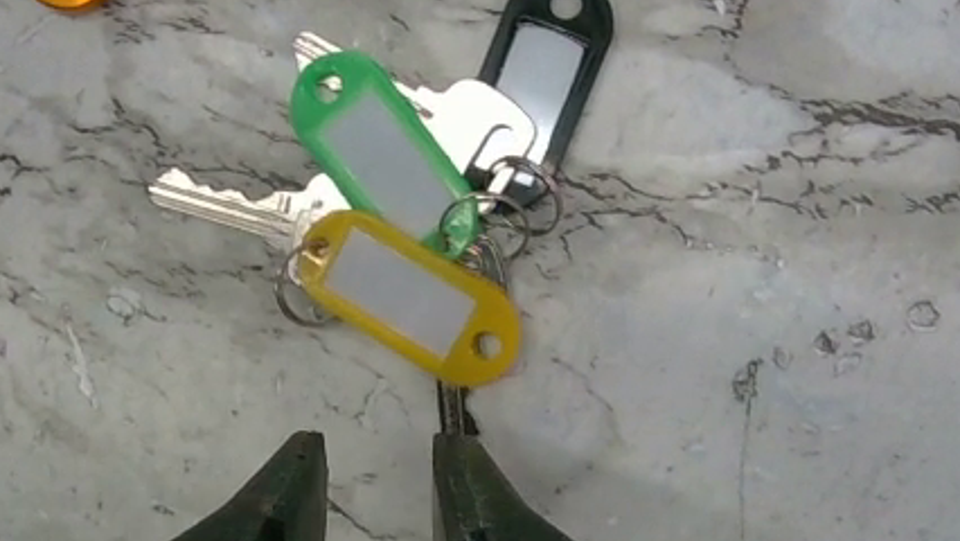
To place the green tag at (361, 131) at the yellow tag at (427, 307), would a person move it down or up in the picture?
down

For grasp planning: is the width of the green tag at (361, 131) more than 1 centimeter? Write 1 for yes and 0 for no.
1

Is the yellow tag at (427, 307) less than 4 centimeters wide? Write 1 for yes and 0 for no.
1

